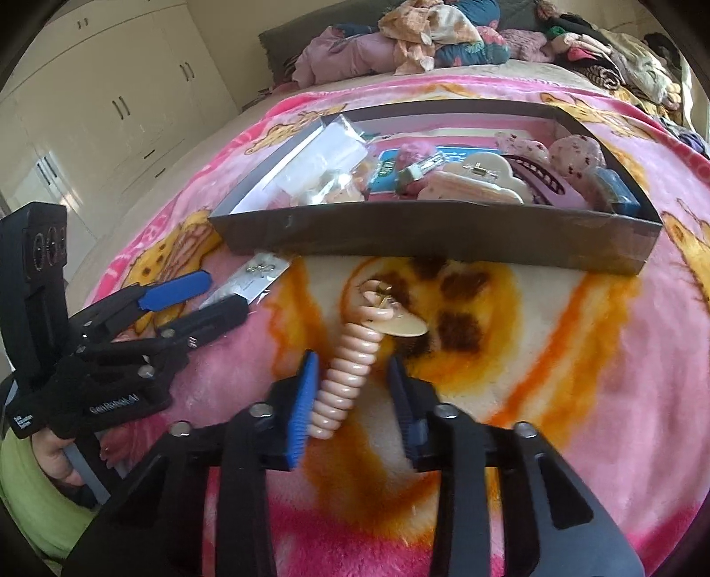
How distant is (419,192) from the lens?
0.165 m

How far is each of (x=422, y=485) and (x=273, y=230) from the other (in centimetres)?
16.2

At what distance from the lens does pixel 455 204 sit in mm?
111

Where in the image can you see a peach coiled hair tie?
(346, 373)

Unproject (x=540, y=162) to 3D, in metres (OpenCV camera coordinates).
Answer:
(0.122, -0.084, 0.132)

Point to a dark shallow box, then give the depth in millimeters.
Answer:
(439, 235), 130 millimeters

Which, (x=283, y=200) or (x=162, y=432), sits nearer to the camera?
(x=162, y=432)

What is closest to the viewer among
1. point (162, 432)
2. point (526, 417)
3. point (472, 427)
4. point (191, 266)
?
point (472, 427)

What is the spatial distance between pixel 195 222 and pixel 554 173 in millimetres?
338

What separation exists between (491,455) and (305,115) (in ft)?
2.070

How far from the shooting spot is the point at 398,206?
4.85 inches

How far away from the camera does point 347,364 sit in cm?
11.0

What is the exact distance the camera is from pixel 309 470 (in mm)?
99

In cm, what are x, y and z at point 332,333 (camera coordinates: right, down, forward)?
(-1.0, 2.1, 13.6)

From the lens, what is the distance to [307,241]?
0.543 ft

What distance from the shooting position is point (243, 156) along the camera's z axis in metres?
0.433

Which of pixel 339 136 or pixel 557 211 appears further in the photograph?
pixel 339 136

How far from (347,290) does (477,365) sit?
78 millimetres

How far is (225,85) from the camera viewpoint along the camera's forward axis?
2001 millimetres
